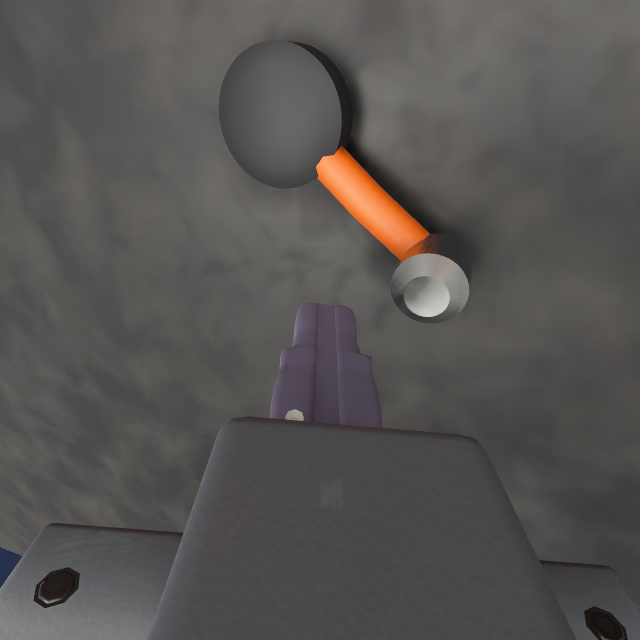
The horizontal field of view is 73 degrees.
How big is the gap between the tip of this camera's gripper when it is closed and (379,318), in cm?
5.0

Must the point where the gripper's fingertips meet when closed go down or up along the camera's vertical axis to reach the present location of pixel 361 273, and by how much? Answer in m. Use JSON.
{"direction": "up", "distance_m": 0.023}

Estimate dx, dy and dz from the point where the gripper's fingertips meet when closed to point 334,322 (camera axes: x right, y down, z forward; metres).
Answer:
(0.003, 0.000, -0.018)

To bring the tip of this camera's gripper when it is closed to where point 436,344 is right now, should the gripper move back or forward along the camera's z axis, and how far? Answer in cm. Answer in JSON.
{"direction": "forward", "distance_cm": 3.8}

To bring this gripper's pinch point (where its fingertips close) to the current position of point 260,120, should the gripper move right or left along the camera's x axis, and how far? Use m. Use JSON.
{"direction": "left", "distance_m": 0.025}

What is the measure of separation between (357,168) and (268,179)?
38 mm

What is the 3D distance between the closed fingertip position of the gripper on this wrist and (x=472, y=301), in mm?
70

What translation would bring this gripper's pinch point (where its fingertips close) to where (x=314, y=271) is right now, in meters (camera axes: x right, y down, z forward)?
(-0.005, -0.025, 0.042)

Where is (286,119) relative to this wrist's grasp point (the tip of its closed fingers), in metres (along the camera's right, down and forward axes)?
(-0.014, -0.076, -0.008)

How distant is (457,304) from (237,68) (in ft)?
0.391

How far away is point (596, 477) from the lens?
21.1cm

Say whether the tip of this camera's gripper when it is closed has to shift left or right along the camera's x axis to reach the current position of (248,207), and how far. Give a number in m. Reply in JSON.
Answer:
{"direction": "left", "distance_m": 0.036}

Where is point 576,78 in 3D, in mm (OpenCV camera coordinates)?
(84, -79, 141)

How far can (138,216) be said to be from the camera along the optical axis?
0.233 meters

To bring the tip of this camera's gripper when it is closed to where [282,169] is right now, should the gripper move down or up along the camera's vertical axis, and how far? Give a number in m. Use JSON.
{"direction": "up", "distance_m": 0.061}

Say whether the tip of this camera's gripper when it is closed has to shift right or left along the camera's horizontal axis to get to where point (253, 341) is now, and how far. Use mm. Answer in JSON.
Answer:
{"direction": "left", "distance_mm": 40}

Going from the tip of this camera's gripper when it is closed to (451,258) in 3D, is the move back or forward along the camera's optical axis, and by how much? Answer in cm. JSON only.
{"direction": "back", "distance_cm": 1.9}

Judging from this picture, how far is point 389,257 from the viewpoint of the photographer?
19.3cm

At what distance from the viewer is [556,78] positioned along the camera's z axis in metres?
0.142
